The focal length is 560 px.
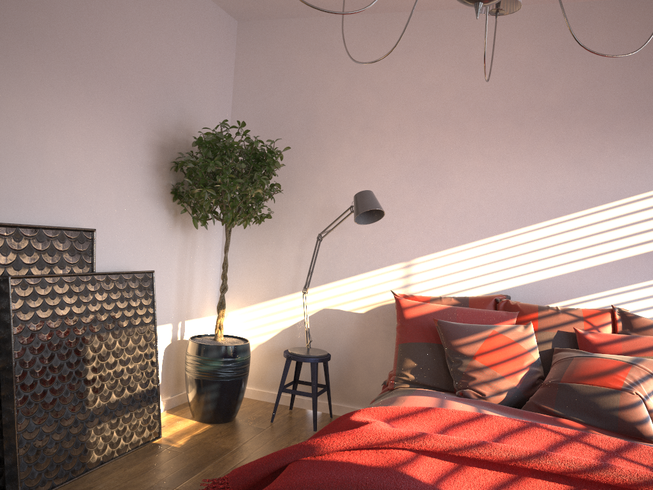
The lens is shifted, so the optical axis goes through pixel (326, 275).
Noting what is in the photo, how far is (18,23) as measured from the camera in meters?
2.58

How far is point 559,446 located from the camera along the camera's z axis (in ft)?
6.86

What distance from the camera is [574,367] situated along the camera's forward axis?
9.30ft

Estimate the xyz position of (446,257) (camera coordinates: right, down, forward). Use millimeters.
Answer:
(829, -129, 3895)

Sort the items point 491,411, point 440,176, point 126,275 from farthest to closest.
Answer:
point 440,176 → point 126,275 → point 491,411

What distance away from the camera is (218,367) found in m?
3.68

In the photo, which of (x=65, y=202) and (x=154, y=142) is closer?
(x=65, y=202)

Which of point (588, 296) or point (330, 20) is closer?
point (588, 296)

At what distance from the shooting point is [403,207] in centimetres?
399

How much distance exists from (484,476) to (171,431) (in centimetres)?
228

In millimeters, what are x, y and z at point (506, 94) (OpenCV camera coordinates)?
(1186, -1198, 3731)

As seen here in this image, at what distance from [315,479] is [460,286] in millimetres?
2266

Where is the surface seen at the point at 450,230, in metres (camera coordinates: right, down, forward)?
(0.85, -0.31, 3.88)

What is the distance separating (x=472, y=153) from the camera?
381 centimetres

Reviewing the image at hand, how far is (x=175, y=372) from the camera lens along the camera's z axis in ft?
13.3

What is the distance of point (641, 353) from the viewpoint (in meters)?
2.98

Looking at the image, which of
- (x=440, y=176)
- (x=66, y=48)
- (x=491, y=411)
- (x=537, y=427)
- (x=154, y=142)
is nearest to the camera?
(x=537, y=427)

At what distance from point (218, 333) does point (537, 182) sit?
235 cm

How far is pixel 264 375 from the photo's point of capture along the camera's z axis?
4395 mm

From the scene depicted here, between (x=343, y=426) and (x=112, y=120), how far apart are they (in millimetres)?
2165

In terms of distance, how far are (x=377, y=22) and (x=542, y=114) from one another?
4.37ft

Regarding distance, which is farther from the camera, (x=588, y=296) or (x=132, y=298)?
(x=588, y=296)

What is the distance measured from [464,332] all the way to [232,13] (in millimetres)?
2920
